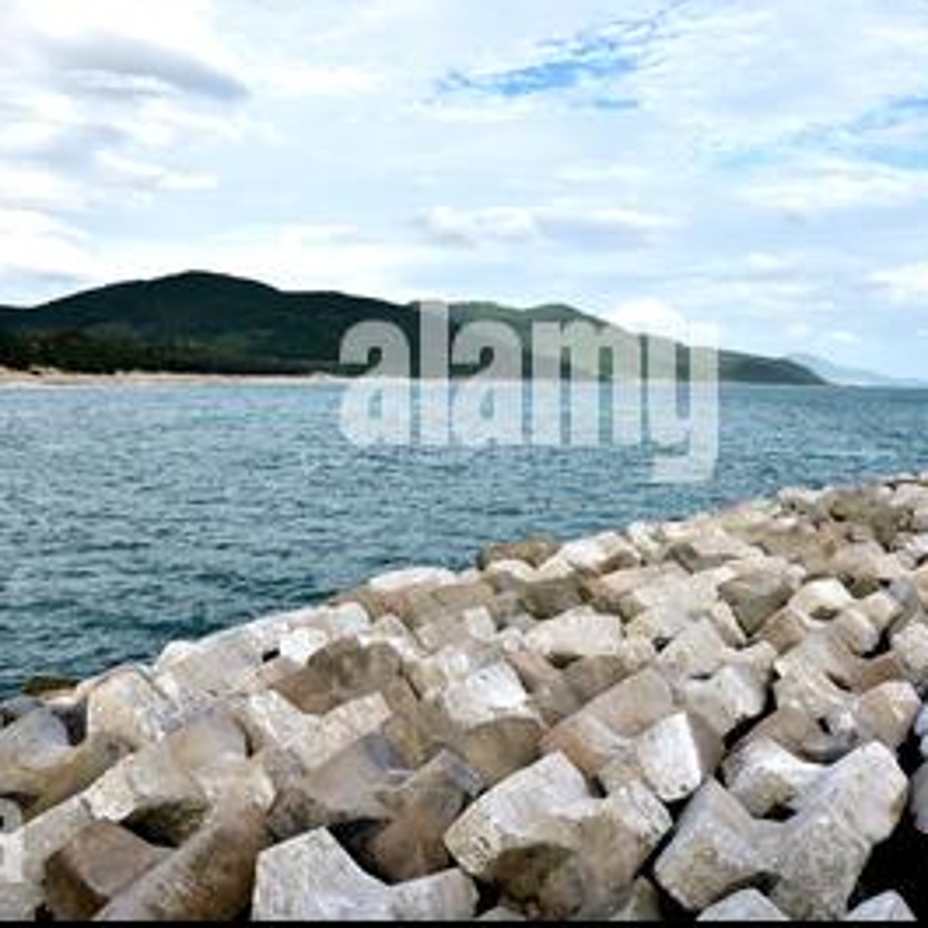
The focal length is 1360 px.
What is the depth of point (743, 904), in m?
4.42
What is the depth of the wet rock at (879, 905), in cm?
435.7
